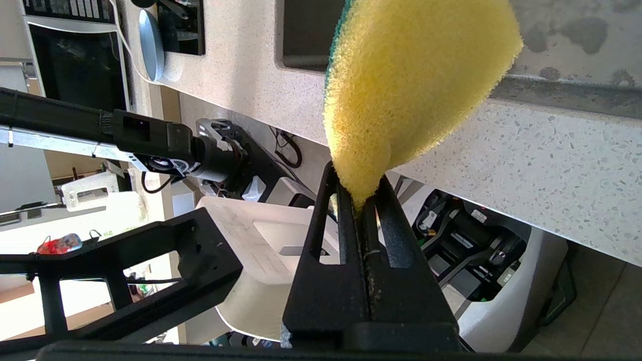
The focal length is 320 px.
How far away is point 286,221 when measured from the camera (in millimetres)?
432

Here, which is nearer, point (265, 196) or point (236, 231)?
point (236, 231)

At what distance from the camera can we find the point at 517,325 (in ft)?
3.026

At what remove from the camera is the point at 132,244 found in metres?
0.305

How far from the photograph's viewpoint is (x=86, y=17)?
1175 millimetres

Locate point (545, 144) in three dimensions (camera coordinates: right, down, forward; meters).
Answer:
(0.188, -0.031, 0.269)

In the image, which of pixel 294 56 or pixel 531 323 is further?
pixel 531 323

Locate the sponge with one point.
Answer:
[411, 75]

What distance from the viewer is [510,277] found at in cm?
93.8

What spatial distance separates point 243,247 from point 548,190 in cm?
28.1

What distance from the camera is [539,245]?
0.837 m

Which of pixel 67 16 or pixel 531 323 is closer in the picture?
pixel 531 323

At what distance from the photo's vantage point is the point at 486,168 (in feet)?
1.017

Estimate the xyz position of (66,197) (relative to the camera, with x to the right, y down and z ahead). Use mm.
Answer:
(-1369, 89, 1706)

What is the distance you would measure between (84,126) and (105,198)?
164.5 centimetres

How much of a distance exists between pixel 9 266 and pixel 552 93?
51.6 cm

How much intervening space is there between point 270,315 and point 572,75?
45.6 centimetres

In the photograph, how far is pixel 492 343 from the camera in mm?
979
